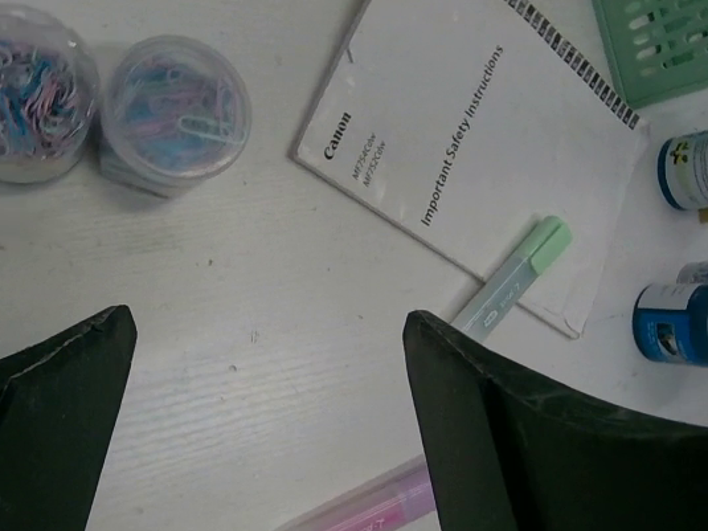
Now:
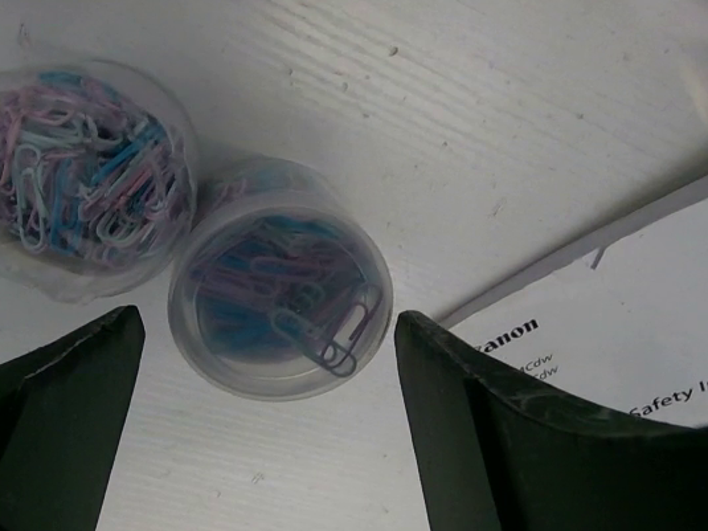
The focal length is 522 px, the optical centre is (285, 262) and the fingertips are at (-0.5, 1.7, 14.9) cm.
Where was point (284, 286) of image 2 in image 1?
[178, 115]
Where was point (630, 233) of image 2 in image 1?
[354, 32]
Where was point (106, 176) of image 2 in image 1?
[29, 93]
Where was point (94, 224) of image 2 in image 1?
[36, 123]
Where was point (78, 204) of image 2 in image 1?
[21, 113]
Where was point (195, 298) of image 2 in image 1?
[127, 139]
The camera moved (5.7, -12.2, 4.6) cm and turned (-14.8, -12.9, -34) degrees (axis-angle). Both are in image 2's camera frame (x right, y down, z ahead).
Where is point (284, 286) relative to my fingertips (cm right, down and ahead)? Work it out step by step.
In image 1: (178, 115)
Lens distortion: small
Without the rotation = (178, 115) rotated by (14.8, 12.9, 34) degrees = (440, -43)
Disparity in y = -43 - 286 = -329 px
Pixels from centre = -43 - 262 = -305 px
Depth = (focal length · move down - pixels from centre · move ahead) / disparity = (522 · (-12.2) - (-305) · 4.6) / (-329) = (-6368.4 - (-1403)) / (-329) = -4965.4 / (-329) = 15.1 cm
Right of the camera = (x - centre x) · depth / focal length = (284 - 285) · 15.1 / 522 = 0.0 cm
Down from the camera = (y - centre y) · depth / focal length = (286 - 262) · 15.1 / 522 = 0.7 cm
From the fingertips = (right, down, depth) - fingertips = (0.0, 0.7, 15.1) - (-0.5, 1.7, 14.9) = (0.5, -1.0, 0.2) cm
Is that point where the fingertips would close? maybe
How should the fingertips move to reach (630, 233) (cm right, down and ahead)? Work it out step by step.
In image 1: (354, 32)
Lens distortion: small
Without the rotation = (354, 32) rotated by (14.8, 12.9, 34) degrees = (692, -34)
Disparity in y = -34 - 233 = -267 px
Pixels from centre = -34 - 262 = -296 px
Depth = (focal length · move down - pixels from centre · move ahead) / disparity = (522 · (-12.2) - (-296) · 4.6) / (-267) = (-6368.4 - (-1361.6)) / (-267) = -5006.8 / (-267) = 18.8 cm
Right of the camera ≈ 12.6 cm
Down from the camera ≈ -1.0 cm
From the fingertips = (right, down, depth) - fingertips = (12.6, -1.0, 18.8) - (-0.5, 1.7, 14.9) = (13.1, -2.7, 3.9) cm
Is that point where the fingertips would close? no
